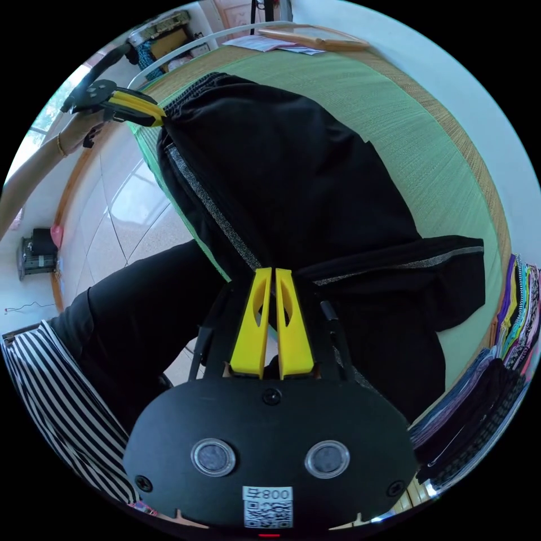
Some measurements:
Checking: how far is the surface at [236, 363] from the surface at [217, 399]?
1.9 centimeters
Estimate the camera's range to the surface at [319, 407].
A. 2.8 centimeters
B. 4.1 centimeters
B
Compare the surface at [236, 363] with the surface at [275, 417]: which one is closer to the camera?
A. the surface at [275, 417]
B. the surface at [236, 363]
A
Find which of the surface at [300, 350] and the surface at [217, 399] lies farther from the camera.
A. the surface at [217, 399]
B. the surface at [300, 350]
B
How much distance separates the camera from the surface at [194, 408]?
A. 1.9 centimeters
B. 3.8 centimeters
B
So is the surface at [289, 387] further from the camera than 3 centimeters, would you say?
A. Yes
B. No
A
